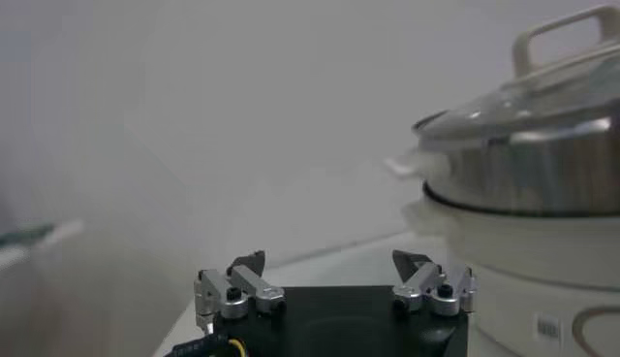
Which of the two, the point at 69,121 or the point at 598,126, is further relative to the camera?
the point at 69,121

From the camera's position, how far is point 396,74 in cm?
57.0

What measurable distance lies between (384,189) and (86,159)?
0.561 metres

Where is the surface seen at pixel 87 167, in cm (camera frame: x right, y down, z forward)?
(-42.2, -2.7, 59.1)

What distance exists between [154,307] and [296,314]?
615 mm

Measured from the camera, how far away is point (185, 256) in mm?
625

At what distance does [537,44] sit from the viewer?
22.24 inches

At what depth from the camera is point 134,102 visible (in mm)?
570

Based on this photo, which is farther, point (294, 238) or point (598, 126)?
point (294, 238)

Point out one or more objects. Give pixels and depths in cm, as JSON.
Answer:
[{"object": "steamer", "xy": [523, 175], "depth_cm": 22.1}]

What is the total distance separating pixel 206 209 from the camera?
60.9 centimetres

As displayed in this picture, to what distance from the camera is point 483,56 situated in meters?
0.567

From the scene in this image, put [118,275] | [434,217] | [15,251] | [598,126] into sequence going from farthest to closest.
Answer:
[118,275]
[15,251]
[434,217]
[598,126]

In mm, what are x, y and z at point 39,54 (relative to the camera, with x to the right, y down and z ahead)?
(-479, -221, 552)

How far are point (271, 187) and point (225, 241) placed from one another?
0.141m

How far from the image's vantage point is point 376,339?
132 mm

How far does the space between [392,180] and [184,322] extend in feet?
1.438

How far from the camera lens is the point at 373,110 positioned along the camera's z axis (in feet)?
1.905
